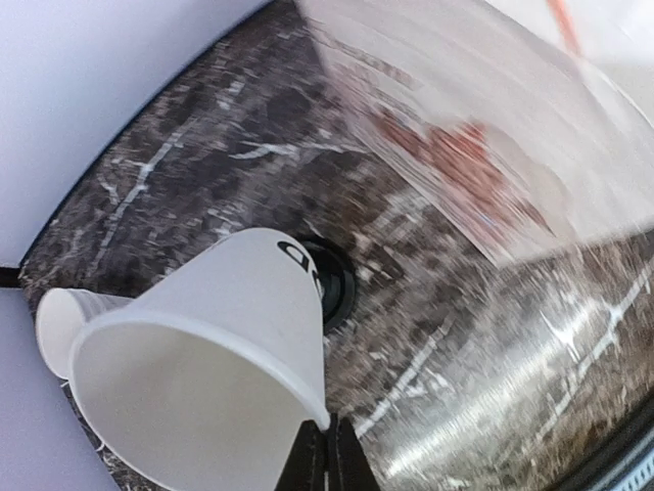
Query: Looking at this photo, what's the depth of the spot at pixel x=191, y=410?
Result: about 12.5 centimeters
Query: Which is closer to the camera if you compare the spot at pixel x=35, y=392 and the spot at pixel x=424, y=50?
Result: the spot at pixel x=424, y=50
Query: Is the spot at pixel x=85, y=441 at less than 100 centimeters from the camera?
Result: yes
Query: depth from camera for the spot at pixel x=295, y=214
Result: about 37.4 centimeters
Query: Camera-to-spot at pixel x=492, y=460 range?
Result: about 29.6 centimeters
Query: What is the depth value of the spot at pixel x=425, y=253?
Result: about 34.0 centimeters
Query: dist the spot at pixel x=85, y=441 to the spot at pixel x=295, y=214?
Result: about 50.3 centimeters
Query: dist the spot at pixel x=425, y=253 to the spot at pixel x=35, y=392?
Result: about 61.8 centimeters
